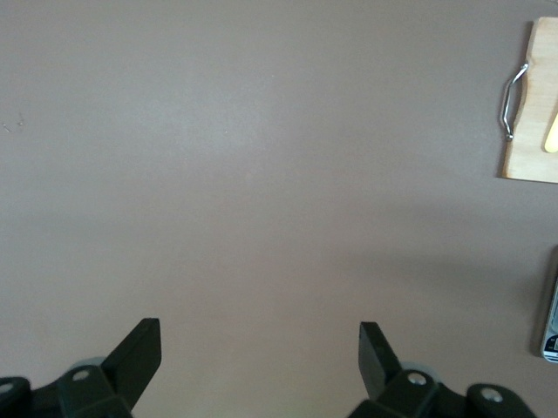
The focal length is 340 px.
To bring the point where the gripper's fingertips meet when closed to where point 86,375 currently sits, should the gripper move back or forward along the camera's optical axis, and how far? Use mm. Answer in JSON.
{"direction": "back", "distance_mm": 56}

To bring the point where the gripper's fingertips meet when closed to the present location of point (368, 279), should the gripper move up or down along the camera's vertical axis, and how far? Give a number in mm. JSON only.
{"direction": "down", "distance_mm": 58}

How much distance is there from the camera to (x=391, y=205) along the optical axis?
57.8 cm

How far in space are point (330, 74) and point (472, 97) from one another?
9.13 inches

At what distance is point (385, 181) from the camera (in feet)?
1.880

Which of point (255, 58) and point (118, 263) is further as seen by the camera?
point (118, 263)

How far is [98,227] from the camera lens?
0.644 metres

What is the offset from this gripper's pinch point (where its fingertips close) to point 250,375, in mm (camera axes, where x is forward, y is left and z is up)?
(492, 50, -256)

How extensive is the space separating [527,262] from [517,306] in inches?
3.16

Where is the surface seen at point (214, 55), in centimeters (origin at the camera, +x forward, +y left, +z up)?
(57.1, 11.4, 26.8)

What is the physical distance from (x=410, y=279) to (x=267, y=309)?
26.4 cm

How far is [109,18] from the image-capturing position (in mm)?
581

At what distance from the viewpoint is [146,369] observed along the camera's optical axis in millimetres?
140

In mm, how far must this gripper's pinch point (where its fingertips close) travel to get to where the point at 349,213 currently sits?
446

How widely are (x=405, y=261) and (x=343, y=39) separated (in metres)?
0.388

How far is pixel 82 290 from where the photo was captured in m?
0.669

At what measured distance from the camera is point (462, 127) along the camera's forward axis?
546 mm

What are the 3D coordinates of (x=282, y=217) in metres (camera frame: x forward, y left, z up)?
(0.602, -0.002, -0.008)

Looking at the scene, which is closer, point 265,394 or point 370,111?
point 370,111

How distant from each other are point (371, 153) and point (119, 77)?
46.3 centimetres

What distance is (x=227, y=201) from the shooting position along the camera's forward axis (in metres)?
0.608

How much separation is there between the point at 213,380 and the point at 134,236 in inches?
12.69

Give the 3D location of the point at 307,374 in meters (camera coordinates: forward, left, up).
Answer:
(0.642, -0.049, -0.310)

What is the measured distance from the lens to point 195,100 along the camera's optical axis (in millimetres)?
587

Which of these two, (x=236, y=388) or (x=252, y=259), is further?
(x=236, y=388)
